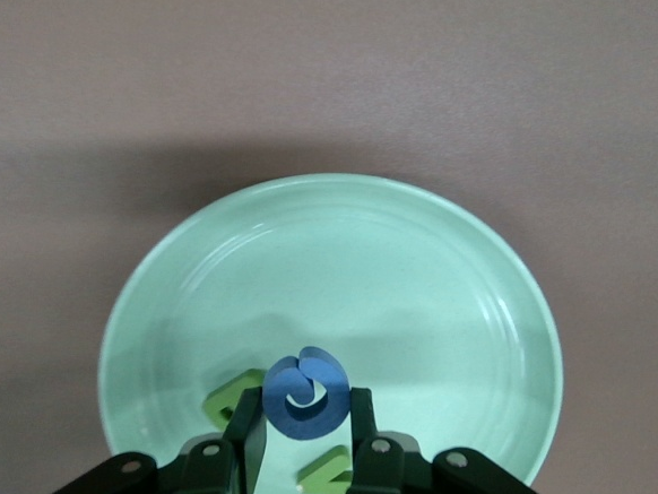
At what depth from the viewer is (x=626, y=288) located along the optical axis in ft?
0.66

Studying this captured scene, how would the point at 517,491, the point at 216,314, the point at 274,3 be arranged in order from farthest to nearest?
the point at 216,314
the point at 274,3
the point at 517,491

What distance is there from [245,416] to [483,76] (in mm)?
160

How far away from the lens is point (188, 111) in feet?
0.60

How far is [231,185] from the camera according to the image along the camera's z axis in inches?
7.57

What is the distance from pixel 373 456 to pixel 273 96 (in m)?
0.14

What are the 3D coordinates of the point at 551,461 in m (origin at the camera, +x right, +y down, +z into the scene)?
(0.115, 0.111, 0.221)

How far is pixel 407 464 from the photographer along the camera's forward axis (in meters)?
0.11

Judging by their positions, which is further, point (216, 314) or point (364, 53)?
point (216, 314)

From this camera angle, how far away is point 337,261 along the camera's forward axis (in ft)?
0.64

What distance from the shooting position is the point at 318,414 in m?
0.15

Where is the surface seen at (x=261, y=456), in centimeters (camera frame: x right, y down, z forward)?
(-2.3, 7.1, 14.8)

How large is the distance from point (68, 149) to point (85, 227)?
0.03 m

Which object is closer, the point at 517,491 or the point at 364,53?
the point at 517,491

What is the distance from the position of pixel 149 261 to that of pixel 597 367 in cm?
21.2

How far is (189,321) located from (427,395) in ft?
0.39

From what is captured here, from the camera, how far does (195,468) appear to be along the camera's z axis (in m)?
0.11

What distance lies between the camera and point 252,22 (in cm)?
17.7

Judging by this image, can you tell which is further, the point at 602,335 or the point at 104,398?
the point at 602,335

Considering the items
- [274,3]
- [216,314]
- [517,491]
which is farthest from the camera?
[216,314]

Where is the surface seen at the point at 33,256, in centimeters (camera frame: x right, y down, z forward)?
(-13.3, 0.4, 19.7)

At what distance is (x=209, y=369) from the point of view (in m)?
0.21

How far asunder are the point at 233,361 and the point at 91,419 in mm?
80
